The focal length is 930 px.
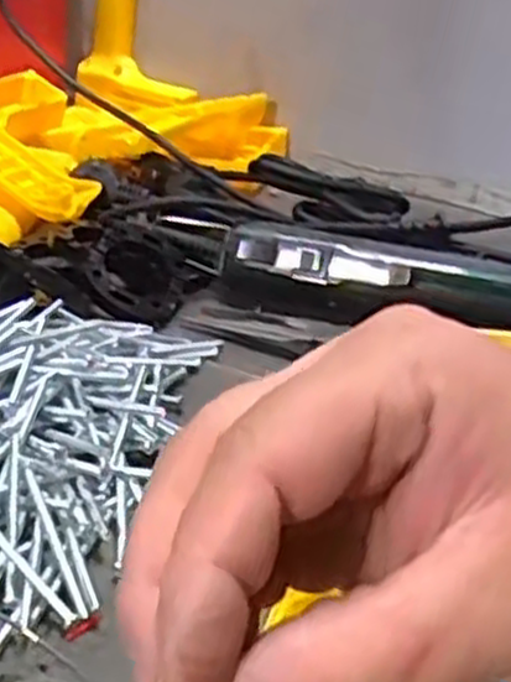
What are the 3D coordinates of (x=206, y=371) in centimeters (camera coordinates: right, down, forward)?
(-2.3, 1.4, 42.7)

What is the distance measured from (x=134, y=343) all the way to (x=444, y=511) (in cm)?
24.9

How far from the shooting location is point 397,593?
6.37 inches

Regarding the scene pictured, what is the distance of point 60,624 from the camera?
0.272 m

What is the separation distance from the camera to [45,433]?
34.8 cm

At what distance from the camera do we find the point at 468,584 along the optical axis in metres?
0.162

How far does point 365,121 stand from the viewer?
0.929 metres

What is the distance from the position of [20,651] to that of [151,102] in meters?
0.575

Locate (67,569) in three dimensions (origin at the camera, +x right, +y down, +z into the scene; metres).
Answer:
(-0.058, 0.070, 0.285)

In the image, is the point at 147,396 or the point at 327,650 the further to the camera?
the point at 147,396

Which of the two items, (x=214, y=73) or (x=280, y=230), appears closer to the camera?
(x=280, y=230)

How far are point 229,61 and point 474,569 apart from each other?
854 millimetres

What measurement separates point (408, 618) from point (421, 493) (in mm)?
22

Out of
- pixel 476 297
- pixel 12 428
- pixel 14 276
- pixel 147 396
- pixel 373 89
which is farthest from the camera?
pixel 373 89

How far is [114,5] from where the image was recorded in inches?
30.08

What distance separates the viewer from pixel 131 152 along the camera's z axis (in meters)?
0.638

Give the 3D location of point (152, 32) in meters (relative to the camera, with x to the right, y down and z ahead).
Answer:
(-0.108, -0.325, 0.959)

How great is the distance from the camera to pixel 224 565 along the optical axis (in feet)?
0.502

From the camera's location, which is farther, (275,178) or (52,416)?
(275,178)

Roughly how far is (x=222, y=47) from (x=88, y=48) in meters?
0.189

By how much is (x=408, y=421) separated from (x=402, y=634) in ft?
0.115

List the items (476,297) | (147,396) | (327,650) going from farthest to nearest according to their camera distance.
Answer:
(476,297) → (147,396) → (327,650)

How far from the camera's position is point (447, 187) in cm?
71.3
